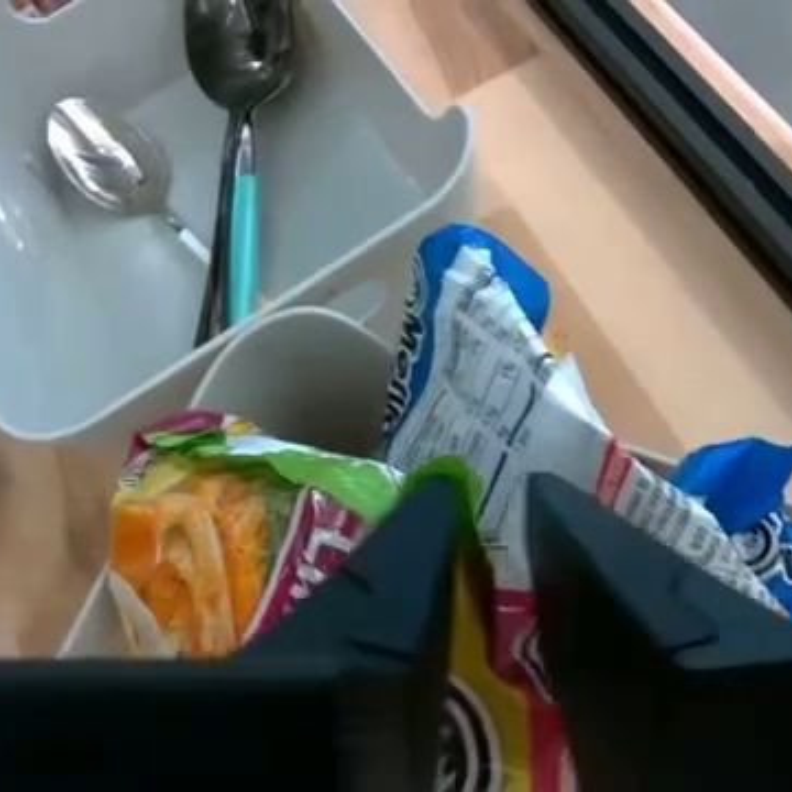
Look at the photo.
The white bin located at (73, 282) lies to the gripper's left.
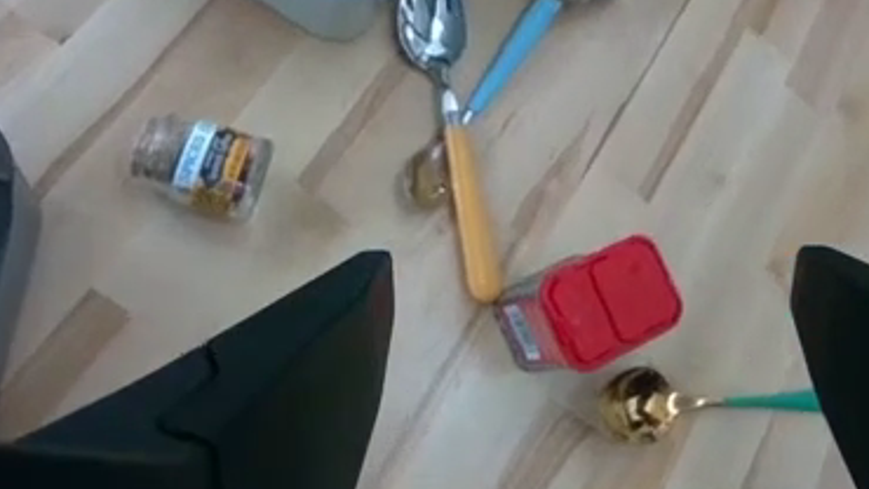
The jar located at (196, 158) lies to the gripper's left.
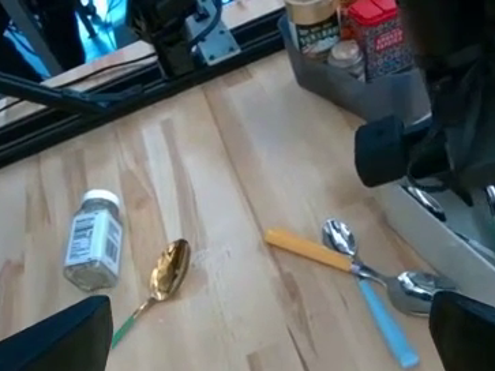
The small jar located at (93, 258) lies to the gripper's left.
